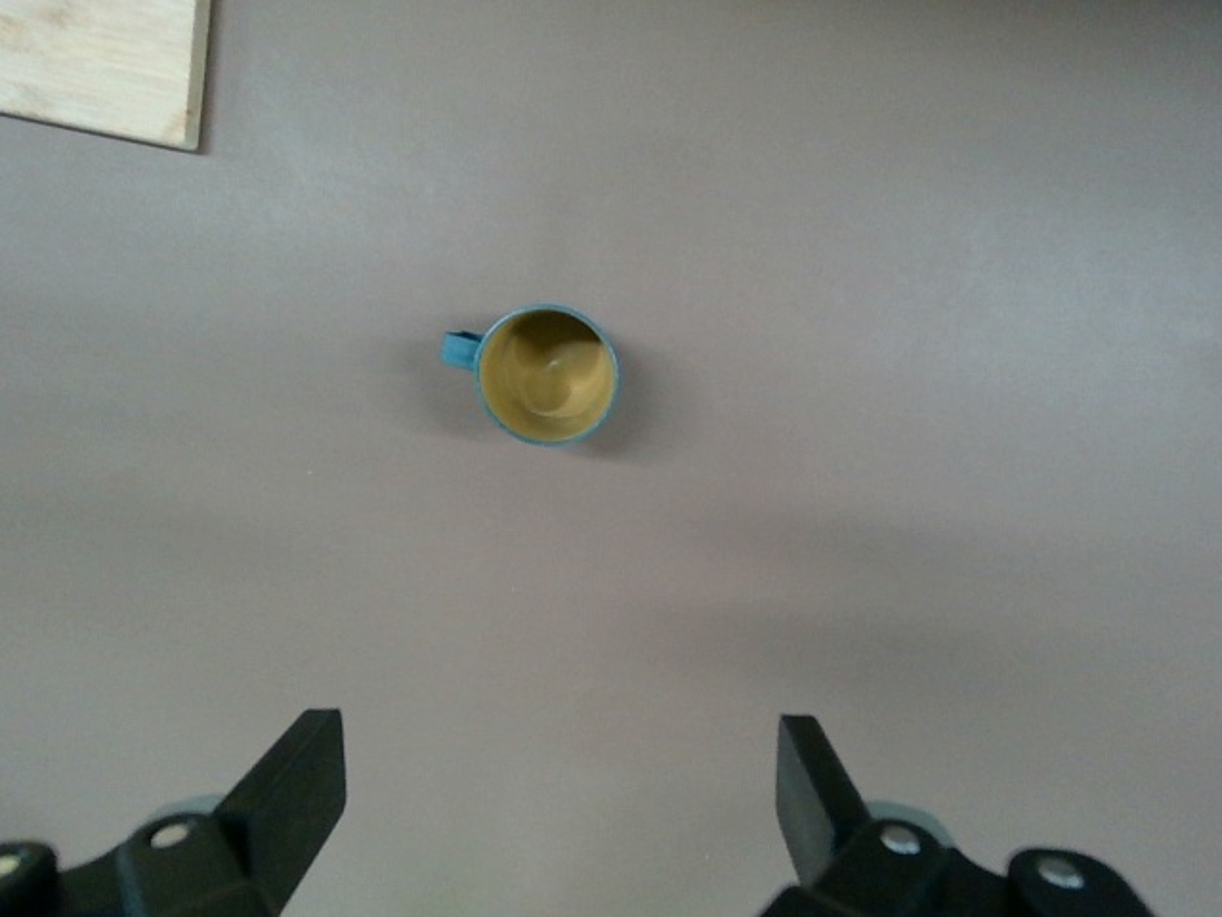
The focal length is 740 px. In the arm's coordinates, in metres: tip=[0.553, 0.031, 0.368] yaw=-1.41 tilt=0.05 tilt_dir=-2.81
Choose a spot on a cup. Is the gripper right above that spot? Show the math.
Cup: at (547, 375)
Where the gripper would land: (590, 458)
Offset right in the image ~ -0.030 m
Offset up in the image ~ 0.061 m
Image right, in the arm's axes = (cos(yaw), sin(yaw)) = (cos(-1.41), sin(-1.41)) = (0.160, -0.987)
Image up, in the arm's axes = (-sin(yaw), cos(yaw)) = (0.987, 0.160)
Move = offset right * image right + offset up * image up = -0.030 * (0.160, -0.987) + 0.061 * (0.987, 0.160) = (0.055, 0.039) m
Goal = tip + move = (0.553, 0.031) + (0.055, 0.039) = (0.608, 0.070) m
Length of the move = sqrt(0.055**2 + 0.039**2) = 0.067 m
Lined up (within 0.02 m)? 0.067 >= 0.02, so no
